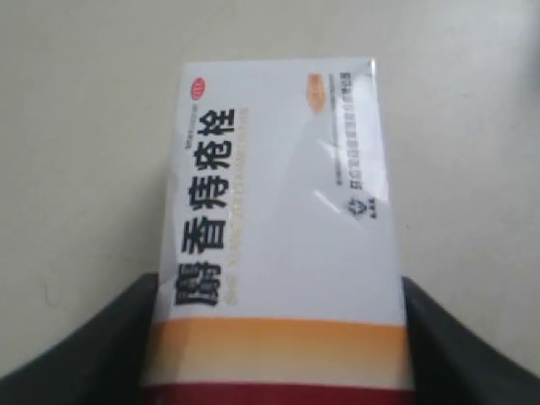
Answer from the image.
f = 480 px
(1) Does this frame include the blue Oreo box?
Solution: no
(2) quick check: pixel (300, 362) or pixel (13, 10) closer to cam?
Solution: pixel (300, 362)
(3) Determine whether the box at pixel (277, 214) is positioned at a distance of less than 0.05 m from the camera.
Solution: no
